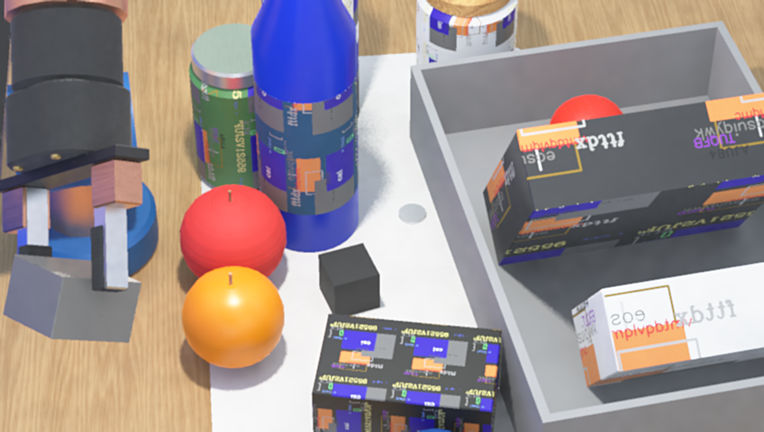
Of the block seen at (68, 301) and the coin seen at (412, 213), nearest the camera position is the block.
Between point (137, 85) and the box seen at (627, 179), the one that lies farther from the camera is point (137, 85).
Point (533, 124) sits 1.64 metres from the camera.
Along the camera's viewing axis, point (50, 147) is 0.99 metres out.
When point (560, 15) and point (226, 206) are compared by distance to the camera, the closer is point (226, 206).
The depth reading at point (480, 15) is 1.60 metres.
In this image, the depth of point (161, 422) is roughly 1.42 metres.
